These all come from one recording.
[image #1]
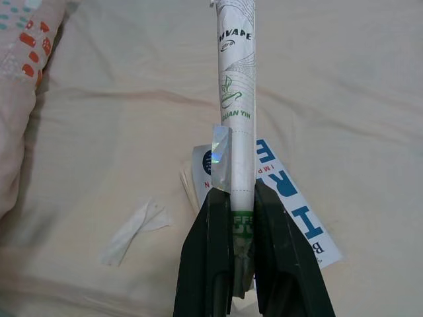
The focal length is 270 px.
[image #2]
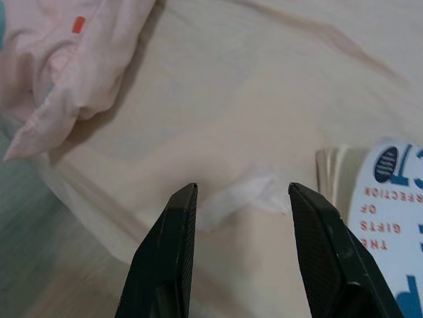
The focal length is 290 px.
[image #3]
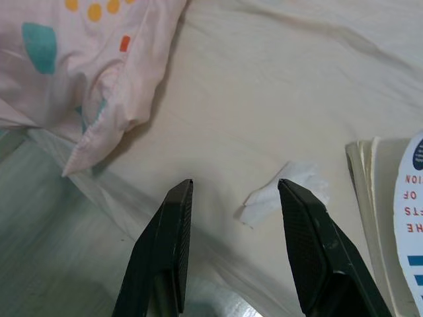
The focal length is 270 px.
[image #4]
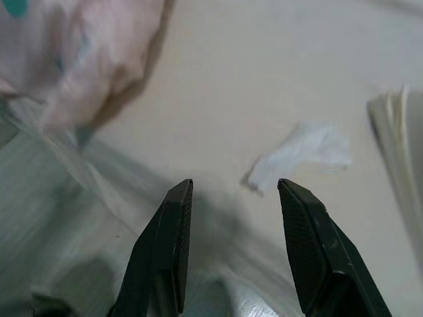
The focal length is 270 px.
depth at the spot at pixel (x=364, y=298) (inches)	2.4
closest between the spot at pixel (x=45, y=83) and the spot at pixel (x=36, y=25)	spot at pixel (x=36, y=25)
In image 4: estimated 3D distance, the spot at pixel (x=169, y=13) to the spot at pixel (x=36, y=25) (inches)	6.7
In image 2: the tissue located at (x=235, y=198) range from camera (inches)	11.7
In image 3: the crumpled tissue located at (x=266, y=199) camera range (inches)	11.2
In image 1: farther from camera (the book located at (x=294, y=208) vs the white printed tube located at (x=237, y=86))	book
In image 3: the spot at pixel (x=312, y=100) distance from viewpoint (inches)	13.6
